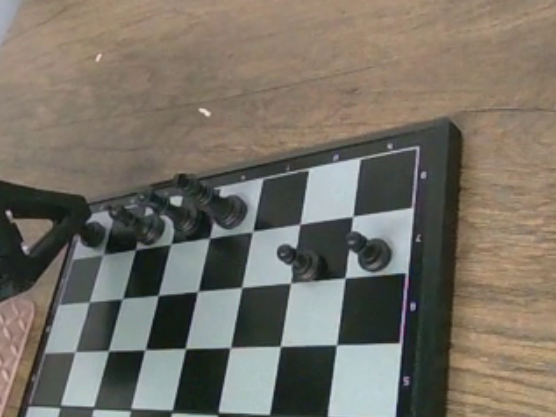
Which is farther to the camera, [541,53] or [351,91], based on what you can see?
[351,91]

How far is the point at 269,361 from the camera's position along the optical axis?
1.063ft

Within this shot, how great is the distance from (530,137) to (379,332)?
0.113 metres

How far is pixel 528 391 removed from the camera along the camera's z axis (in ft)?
0.850

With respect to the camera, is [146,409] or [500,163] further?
[146,409]

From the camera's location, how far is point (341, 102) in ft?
1.295

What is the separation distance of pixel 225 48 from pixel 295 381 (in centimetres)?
26.9

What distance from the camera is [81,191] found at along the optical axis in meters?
0.528

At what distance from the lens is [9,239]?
1.210 feet

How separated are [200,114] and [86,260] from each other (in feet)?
0.404

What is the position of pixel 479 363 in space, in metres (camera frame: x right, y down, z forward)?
(0.083, 0.064, 0.276)

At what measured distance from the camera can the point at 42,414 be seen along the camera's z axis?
1.358ft

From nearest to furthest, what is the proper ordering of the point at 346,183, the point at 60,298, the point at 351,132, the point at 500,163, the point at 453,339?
the point at 453,339, the point at 500,163, the point at 346,183, the point at 351,132, the point at 60,298

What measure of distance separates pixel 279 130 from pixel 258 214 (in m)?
0.069

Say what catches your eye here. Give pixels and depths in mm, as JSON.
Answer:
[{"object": "board", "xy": [276, 374], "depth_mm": 318}]

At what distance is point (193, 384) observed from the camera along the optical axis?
0.347 m

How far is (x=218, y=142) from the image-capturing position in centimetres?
45.0

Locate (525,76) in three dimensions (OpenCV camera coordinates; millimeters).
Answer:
(119, -64, 323)
